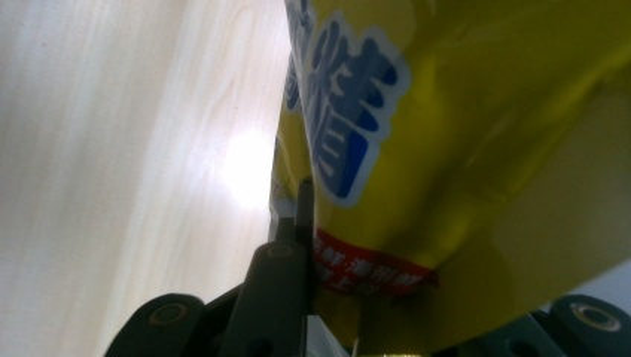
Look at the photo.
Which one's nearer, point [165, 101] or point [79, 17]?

point [79, 17]

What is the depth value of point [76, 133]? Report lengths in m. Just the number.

0.170

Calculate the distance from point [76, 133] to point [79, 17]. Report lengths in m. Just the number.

0.059

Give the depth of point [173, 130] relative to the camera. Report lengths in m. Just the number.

0.231

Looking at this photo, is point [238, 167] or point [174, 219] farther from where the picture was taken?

point [238, 167]

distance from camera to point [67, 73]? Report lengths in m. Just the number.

0.161

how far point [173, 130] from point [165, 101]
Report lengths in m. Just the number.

0.021

